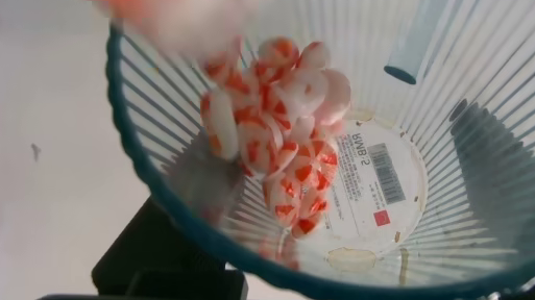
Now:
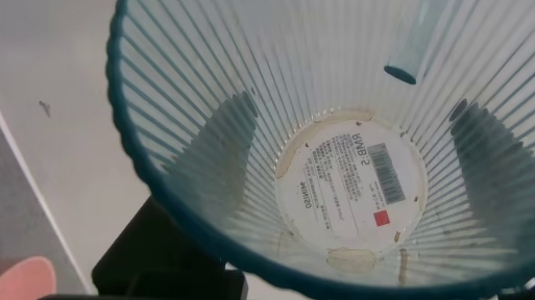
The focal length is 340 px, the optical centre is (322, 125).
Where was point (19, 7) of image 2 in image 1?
[49, 62]
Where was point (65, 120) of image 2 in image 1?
[52, 166]
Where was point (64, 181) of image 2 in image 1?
[30, 229]
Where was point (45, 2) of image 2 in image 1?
[73, 61]
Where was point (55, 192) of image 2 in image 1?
[17, 239]
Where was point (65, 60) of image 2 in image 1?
[73, 111]
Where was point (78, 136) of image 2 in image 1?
[60, 184]
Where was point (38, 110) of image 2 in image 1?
[29, 154]
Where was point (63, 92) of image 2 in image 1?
[60, 139]
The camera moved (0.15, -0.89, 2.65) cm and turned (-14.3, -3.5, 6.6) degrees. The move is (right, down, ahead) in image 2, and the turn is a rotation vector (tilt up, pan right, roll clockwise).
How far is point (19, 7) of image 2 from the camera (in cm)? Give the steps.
Same point in image 1: (49, 62)
Lens distortion: small
Without the rotation = (49, 62) rotated by (14.3, 3.5, -6.6) degrees = (55, 6)
Disparity in x = 55 - 19 = 36 px
Pixels from centre = 55 - 322 = -267 px
Depth = (focal length * move right - pixels from centre * move ahead) / disparity = (340 * 0.15 - (-267) * 2.65) / 36 = (51 - (-707.55)) / 36 = 758.55 / 36 = 21.1 cm
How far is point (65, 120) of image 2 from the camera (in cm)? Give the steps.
Same point in image 1: (52, 166)
Lens distortion: small
Without the rotation = (52, 166) rotated by (14.3, 3.5, -6.6) degrees = (88, 109)
Disparity in x = 88 - 65 = 23 px
Pixels from centre = 88 - 322 = -234 px
Depth = (focal length * move right - pixels from centre * move ahead) / disparity = (340 * 0.15 - (-234) * 2.65) / 23 = (51 - (-620.1)) / 23 = 671.1 / 23 = 29.2 cm
